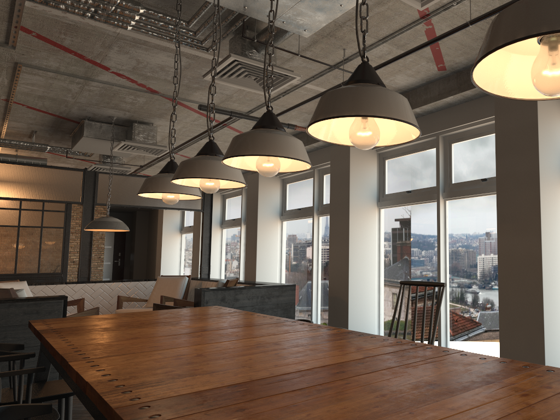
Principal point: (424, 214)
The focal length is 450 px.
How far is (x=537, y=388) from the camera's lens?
1288 millimetres

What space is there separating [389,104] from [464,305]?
4076 mm

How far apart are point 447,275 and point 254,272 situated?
161 inches

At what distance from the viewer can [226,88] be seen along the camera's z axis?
5.20 m

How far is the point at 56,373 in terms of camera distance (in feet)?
13.7

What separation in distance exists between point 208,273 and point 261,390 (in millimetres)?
8823

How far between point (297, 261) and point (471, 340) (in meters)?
3.92

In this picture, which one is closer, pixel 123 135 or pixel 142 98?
pixel 142 98

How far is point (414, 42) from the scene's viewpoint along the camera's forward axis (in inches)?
162

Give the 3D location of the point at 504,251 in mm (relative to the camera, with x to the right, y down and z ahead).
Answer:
(729, 333, 4130)

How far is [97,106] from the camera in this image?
18.9ft

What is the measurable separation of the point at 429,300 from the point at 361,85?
4431 mm

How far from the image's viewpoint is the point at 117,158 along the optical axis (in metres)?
7.76

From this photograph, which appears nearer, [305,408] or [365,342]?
[305,408]

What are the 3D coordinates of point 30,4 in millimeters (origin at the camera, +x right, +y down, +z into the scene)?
(-2997, -1595, 3455)

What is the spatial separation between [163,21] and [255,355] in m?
2.84

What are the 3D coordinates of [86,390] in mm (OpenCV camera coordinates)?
(-1047, 545, 1411)

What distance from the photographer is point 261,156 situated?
6.18ft

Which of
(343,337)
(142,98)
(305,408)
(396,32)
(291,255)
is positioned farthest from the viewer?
(291,255)

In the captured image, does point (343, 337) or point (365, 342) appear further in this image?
point (343, 337)

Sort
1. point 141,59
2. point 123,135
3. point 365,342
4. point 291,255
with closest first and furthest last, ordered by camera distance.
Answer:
1. point 365,342
2. point 141,59
3. point 123,135
4. point 291,255

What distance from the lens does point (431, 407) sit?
1.13m

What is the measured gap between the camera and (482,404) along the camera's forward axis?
1.15 meters
